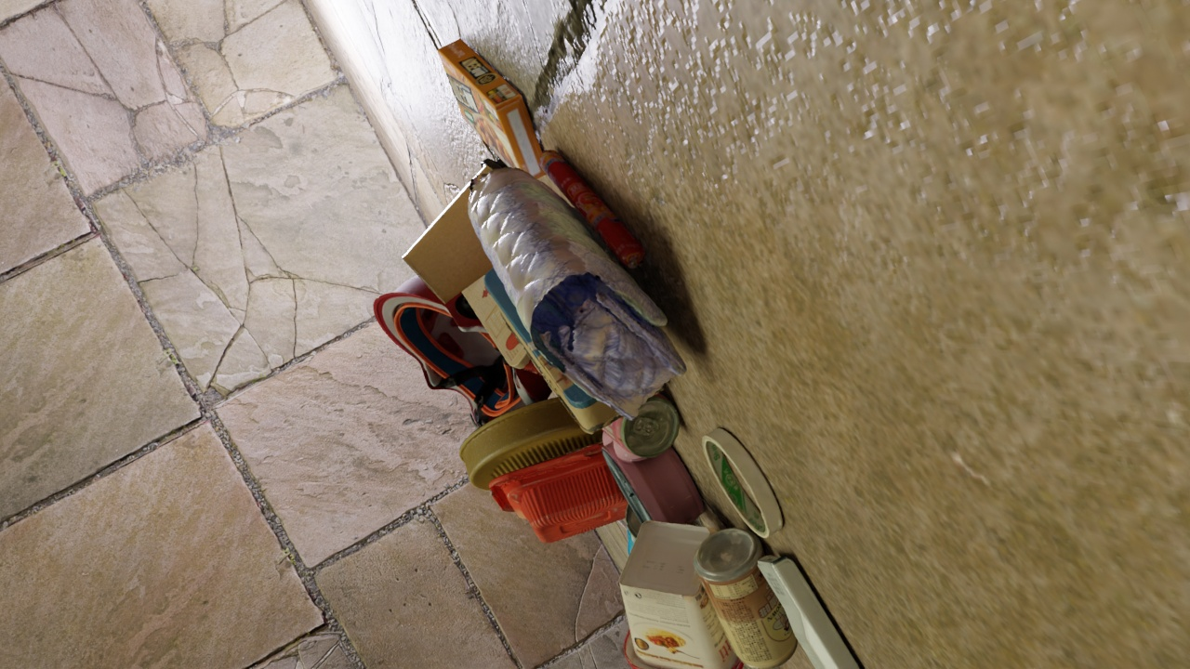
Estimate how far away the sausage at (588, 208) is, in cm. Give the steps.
Endpoints: (542, 151), (641, 265)
Real span ≈ 10.7 cm
Span in the image = √((641 − 542)² + (265 − 151)²) = 151 px
Focal length ≈ 850 px
Distance = focal length × real span / span in the image = 850 × 10.7 / 151 = 60.2 cm
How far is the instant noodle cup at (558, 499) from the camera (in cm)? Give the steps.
Endpoints: (502, 509), (611, 473)
Real span ≈ 13.5 cm
Span in the image = √((611 − 502)² + (509 − 473)²) = 115 px
Distance = focal length × real span / span in the image = 850 × 13.5 / 115 = 99.8 cm
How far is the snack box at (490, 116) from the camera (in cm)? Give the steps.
Endpoints: (440, 47), (540, 175)
Real span ≈ 14.0 cm
Span in the image = √((540 − 440)² + (175 − 47)²) = 162 px
Distance = focal length × real span / span in the image = 850 × 14.0 / 162 = 73.5 cm
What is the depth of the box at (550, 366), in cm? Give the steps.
Endpoints: (483, 277), (607, 423)
Real span ≈ 16.3 cm
Span in the image = √((607 − 483)² + (423 − 277)²) = 192 px
Distance = focal length × real span / span in the image = 850 × 16.3 / 192 = 72.2 cm
